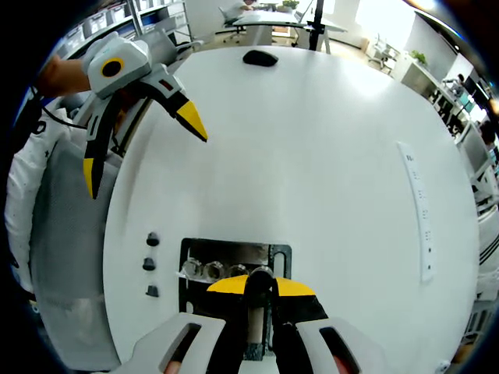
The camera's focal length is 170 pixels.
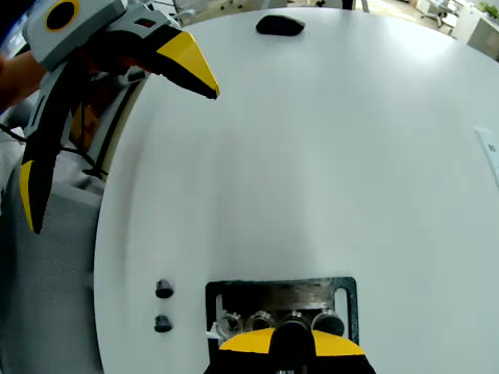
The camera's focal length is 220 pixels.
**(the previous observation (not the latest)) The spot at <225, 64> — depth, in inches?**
13.3 inches

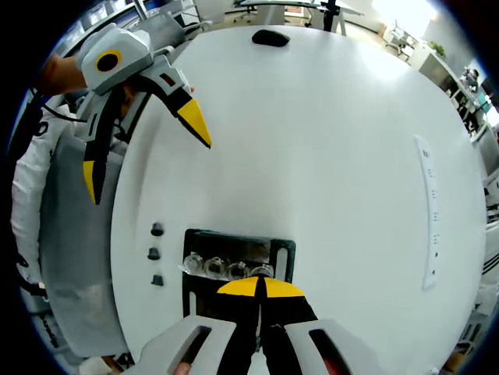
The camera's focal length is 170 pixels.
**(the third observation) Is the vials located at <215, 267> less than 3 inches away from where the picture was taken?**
no

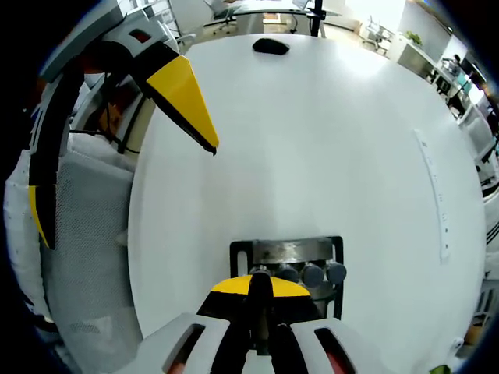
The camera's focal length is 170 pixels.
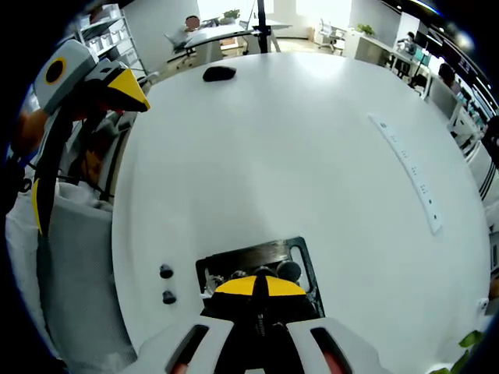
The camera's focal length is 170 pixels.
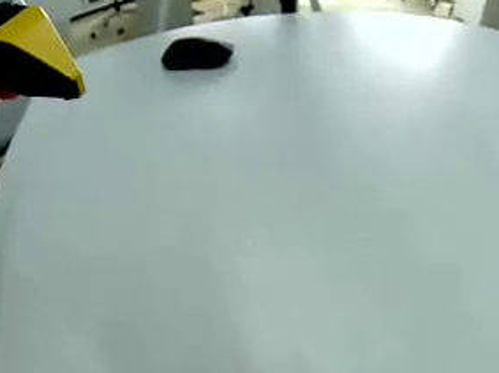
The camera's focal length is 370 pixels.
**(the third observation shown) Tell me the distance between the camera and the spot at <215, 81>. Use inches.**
9.9 inches

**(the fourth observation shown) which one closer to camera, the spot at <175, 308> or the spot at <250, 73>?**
the spot at <175, 308>

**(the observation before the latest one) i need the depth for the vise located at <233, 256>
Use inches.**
5.9 inches

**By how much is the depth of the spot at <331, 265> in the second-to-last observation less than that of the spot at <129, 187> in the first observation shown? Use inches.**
1.6 inches

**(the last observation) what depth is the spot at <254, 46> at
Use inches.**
21.0 inches

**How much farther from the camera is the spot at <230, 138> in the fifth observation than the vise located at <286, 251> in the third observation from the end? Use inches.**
4.7 inches

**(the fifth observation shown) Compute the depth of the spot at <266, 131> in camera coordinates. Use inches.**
10.5 inches

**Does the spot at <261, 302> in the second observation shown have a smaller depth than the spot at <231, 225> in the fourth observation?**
yes

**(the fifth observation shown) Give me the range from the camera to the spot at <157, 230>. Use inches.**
8.2 inches

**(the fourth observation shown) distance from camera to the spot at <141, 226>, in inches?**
7.9 inches

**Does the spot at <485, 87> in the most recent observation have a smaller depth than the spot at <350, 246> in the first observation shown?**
no

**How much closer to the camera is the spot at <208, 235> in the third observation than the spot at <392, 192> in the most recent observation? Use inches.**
5.8 inches

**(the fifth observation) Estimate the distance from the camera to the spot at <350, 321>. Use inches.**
5.7 inches

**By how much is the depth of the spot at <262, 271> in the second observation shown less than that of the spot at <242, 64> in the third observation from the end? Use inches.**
3.9 inches

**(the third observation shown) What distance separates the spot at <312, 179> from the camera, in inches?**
7.9 inches

